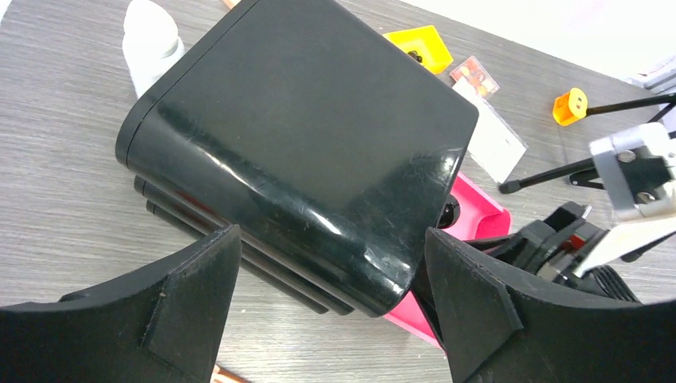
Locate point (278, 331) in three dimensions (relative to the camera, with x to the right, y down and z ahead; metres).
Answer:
(-0.060, 0.139, 0.346)

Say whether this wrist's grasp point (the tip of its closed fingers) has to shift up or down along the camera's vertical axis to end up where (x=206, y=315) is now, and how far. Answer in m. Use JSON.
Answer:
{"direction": "down", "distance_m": 0.022}

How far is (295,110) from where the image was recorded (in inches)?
8.43

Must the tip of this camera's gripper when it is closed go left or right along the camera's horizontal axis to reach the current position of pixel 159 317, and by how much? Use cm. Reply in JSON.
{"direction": "left", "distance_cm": 4.0}

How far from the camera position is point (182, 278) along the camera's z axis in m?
0.094

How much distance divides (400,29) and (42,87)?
0.463 meters

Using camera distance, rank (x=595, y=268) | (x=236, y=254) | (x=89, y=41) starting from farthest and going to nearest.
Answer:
1. (x=89, y=41)
2. (x=595, y=268)
3. (x=236, y=254)

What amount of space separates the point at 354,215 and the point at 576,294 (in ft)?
0.453

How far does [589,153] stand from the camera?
609 millimetres

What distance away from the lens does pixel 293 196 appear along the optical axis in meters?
0.199

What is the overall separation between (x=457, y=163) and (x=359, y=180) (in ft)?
0.262

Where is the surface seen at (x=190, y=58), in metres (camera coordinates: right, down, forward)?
(-0.086, -0.079, 0.199)

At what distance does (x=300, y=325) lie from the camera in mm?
355

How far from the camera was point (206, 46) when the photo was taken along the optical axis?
20.6cm

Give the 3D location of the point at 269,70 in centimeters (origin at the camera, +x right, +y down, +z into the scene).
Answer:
(-4.3, -7.7, 21.6)

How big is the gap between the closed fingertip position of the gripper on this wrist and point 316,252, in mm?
56

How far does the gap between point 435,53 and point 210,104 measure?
42.8 centimetres

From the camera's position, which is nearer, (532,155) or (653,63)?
(532,155)

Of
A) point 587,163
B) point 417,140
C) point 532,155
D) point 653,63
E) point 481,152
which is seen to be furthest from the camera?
point 653,63

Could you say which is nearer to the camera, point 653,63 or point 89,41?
point 89,41

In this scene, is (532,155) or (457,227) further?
(532,155)

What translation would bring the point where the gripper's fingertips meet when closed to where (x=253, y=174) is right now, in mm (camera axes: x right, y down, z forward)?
(-45, -29, 45)

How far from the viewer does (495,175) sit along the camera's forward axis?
0.511m

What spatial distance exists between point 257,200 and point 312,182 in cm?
3.4

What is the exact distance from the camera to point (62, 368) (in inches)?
2.23

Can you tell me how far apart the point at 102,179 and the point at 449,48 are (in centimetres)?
52.2

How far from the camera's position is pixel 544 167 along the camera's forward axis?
55.8cm
